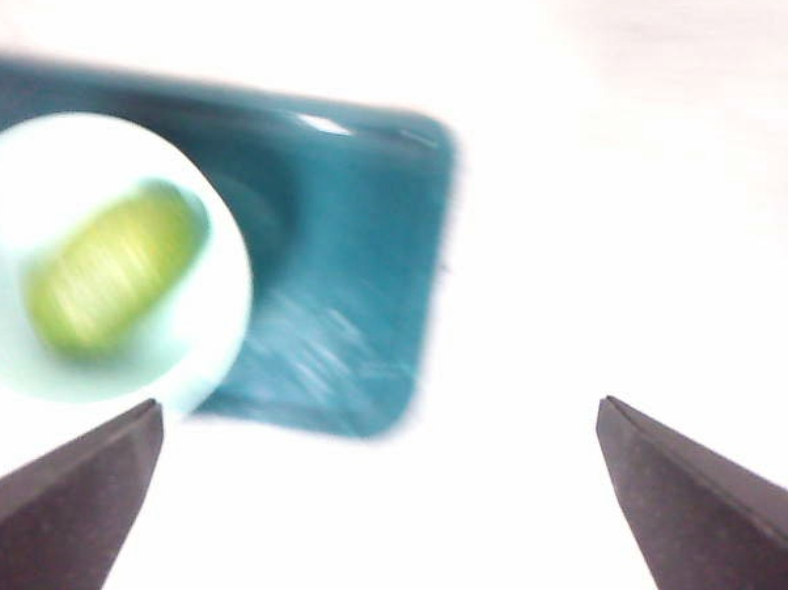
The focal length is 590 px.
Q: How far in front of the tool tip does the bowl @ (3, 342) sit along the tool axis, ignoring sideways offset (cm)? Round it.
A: 11 cm
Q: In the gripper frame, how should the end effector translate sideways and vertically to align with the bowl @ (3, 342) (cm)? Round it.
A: 15 cm to the left, then 4 cm down
